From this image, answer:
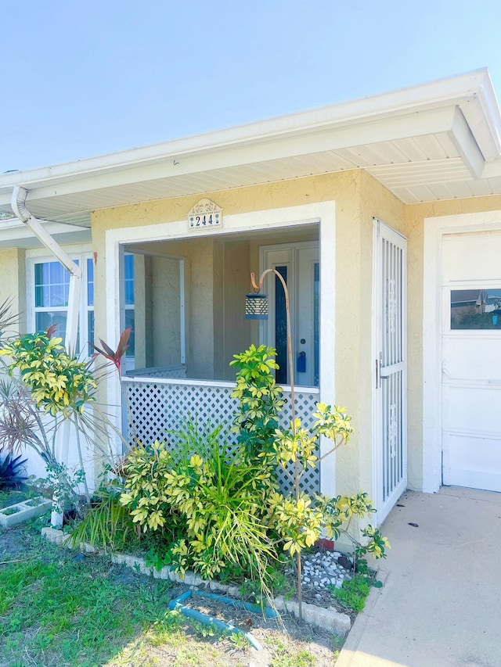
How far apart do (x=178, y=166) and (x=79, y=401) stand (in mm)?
2103

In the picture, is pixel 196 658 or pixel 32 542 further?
pixel 32 542

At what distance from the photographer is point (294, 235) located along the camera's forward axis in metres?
6.80

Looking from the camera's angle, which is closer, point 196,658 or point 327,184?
point 196,658

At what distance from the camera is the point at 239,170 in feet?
12.3

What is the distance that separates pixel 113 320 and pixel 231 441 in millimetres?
1781

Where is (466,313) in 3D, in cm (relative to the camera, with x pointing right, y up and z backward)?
(225, 20, -501)

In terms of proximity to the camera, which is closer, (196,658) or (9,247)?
(196,658)

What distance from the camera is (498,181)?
4.20m

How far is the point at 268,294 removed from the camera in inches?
282

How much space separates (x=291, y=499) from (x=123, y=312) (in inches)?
108

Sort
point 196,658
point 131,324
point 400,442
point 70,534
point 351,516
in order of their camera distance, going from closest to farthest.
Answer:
point 196,658, point 351,516, point 70,534, point 400,442, point 131,324

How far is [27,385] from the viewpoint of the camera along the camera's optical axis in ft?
13.4

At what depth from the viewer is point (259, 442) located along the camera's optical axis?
352cm

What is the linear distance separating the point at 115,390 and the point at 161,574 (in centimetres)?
203

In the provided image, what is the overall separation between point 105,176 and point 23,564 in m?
3.25

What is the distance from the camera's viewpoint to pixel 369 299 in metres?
3.92

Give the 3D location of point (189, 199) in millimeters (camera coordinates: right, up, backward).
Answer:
(-579, 1260, -4531)

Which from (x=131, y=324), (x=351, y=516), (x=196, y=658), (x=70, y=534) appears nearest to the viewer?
(x=196, y=658)

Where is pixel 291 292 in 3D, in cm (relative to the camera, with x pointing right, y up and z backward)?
(61, 61, -711)

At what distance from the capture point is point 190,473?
11.4ft

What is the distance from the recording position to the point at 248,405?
3.49m

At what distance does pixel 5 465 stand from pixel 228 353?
125 inches
